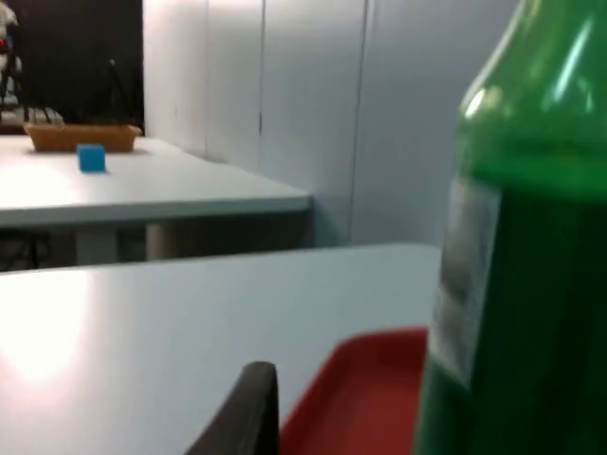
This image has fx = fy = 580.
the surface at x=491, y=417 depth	9.2 centimetres
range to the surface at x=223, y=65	138.2 centimetres
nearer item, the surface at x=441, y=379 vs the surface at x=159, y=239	the surface at x=441, y=379
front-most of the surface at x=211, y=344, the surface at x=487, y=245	the surface at x=487, y=245
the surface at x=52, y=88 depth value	380.9 centimetres
